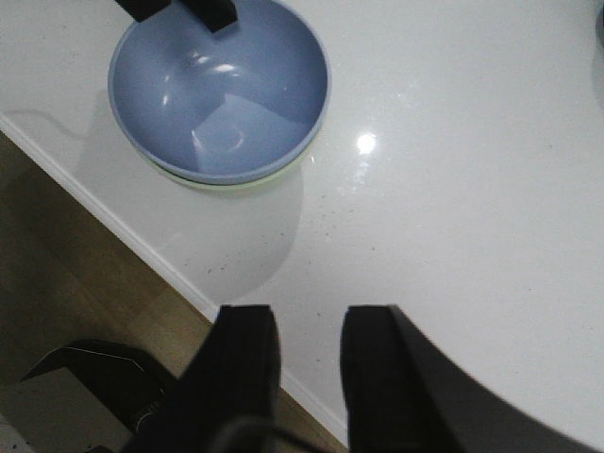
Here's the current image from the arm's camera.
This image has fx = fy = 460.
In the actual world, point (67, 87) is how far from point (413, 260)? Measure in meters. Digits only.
0.302
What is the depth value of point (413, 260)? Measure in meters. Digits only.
0.331
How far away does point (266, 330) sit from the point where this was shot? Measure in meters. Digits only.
0.097
